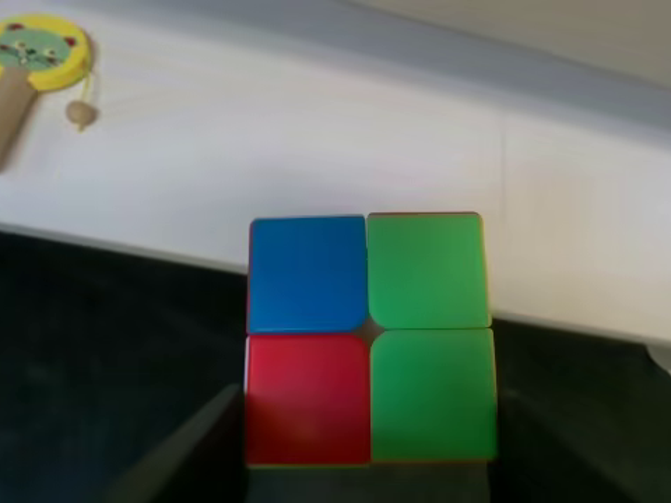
> If the robot visits the coloured cube located at (434, 393) first and then the yellow cat-faced rattle drum, which way does it travel between them, left or right?
left
> Should the photographer's focus distance for the yellow cat-faced rattle drum be set nearer or farther compared with that for the coloured cube located at (434, 393)?
farther
> Seen from the camera, is the motion left or right when the hand shifts sideways from where the colour cube located at (352, 405) is to where the yellow cat-faced rattle drum is?
left
> Suppose a radar at the camera lens pinged once. Would the echo off the yellow cat-faced rattle drum arrive after the echo off the coloured cube located at (434, 393)?
yes
